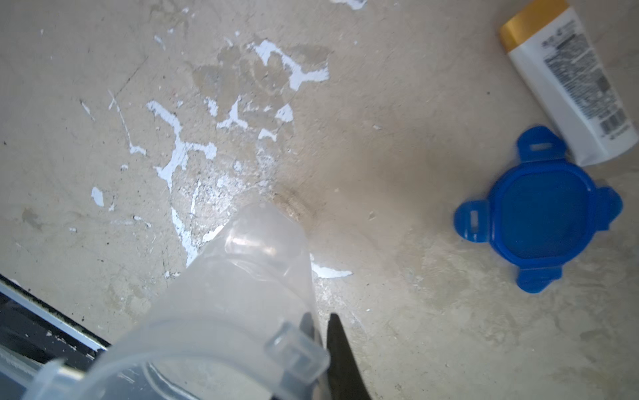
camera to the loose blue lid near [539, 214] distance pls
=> 7.3 inches
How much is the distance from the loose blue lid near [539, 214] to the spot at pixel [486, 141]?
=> 2.8 inches
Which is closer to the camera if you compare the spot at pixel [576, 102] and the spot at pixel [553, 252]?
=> the spot at pixel [576, 102]
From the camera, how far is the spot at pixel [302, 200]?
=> 7.9 inches
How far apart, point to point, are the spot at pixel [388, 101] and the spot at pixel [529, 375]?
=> 10.7 inches
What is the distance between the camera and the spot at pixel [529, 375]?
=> 8.3 inches
